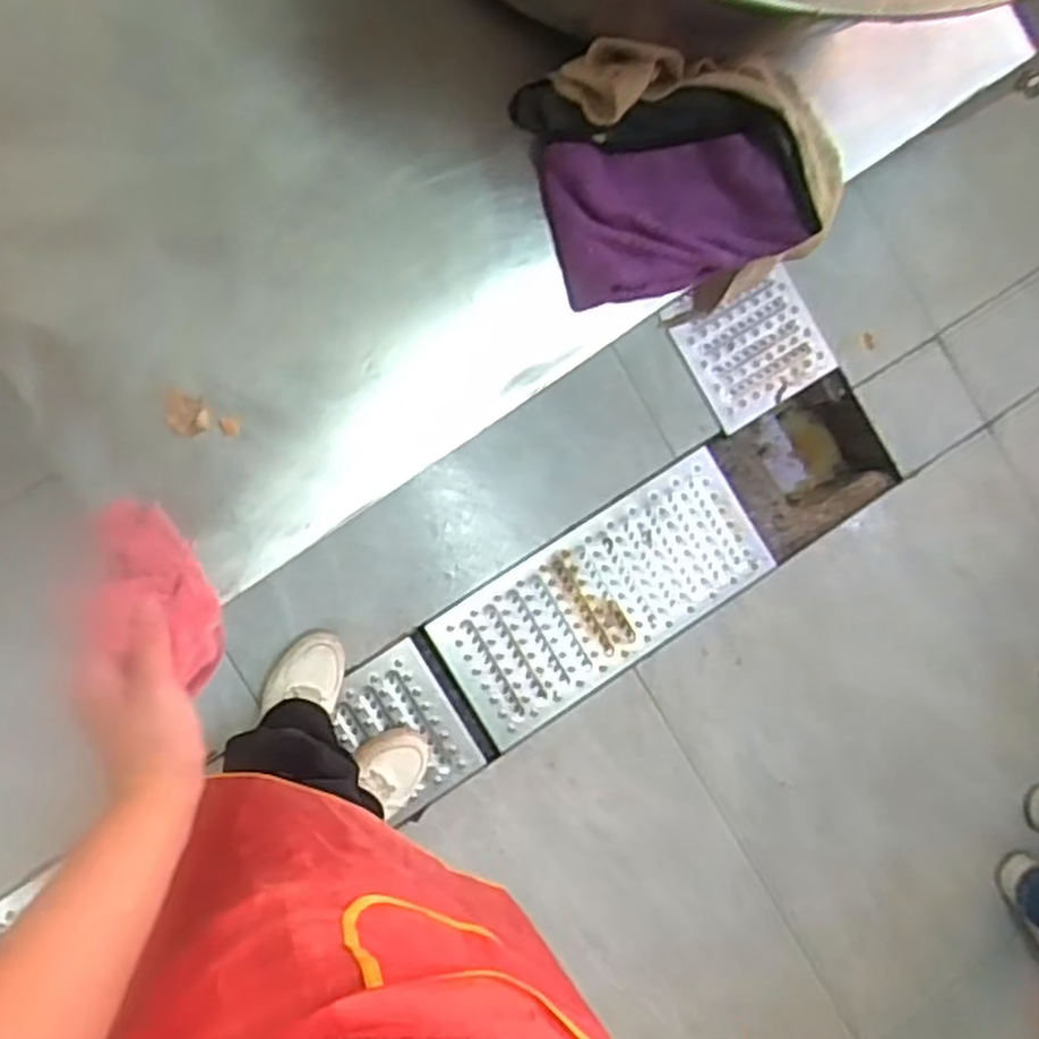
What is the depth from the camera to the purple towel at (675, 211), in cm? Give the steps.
Edges: (551, 238), (793, 195)
True size parallel to the image plane ~ 17.0 cm
Size in the image = sqrt((793 - 551)**2 + (238 - 195)**2) = 246 px
Focal length ~ 860 px
Distance from the camera = focal length * true size / size in the image = 860 * 17.0 / 246 = 59.4 cm
